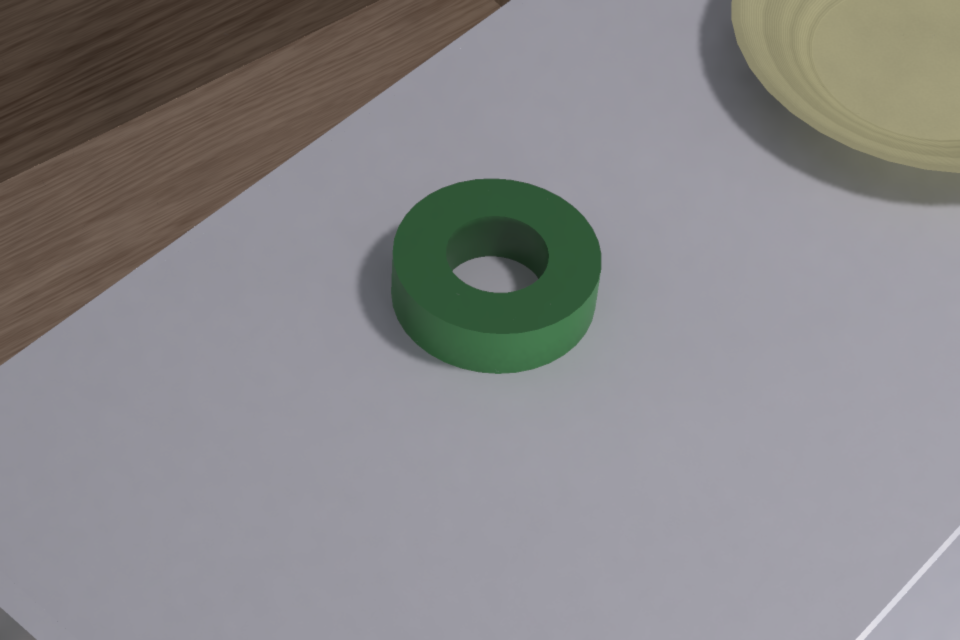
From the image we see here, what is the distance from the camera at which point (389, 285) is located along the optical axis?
26.08 inches

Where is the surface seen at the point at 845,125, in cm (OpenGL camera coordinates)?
(12.3, 6.5, -70.2)

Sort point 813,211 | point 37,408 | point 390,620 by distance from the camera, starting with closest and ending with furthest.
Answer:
1. point 390,620
2. point 37,408
3. point 813,211

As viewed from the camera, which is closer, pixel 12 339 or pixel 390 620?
pixel 390 620

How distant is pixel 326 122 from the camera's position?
1327mm

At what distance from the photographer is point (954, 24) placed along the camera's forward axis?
2.469ft

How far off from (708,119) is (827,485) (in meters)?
0.16

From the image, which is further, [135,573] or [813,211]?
[813,211]

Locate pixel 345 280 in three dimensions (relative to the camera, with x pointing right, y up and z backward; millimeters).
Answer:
(-43, 13, -663)

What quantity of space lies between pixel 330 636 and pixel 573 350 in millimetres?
127

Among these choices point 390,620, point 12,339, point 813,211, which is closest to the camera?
point 390,620

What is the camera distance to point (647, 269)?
673 mm

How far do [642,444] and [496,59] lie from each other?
17.2 cm

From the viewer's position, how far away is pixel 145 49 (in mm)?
2645

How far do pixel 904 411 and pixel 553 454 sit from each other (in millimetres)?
110

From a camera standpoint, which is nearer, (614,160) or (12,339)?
(614,160)

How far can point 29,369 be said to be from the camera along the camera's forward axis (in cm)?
63.2

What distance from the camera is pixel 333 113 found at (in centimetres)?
133.2

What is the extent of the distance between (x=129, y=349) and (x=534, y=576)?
0.477 ft

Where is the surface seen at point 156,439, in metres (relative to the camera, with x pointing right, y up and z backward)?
(-0.096, -0.035, -0.618)

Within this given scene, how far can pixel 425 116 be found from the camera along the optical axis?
0.71m

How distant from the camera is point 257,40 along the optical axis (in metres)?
2.67

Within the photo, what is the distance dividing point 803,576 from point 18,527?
0.736 feet
